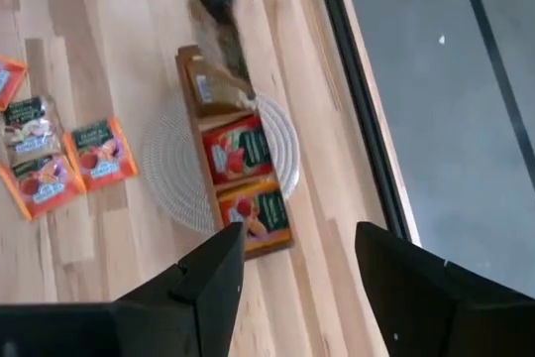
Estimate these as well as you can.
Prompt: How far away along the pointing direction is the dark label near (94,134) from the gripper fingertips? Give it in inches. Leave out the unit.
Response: 11.0

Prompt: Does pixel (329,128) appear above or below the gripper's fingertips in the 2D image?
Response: above

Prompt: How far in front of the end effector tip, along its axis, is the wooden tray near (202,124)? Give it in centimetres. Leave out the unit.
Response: 26.6

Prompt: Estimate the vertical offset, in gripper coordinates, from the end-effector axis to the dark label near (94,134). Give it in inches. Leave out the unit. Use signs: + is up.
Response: -1.2

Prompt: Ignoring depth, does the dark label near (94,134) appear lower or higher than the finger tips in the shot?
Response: higher

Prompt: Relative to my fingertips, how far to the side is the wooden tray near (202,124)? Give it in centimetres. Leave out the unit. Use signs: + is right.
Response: -9.4

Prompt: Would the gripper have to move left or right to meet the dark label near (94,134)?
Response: left

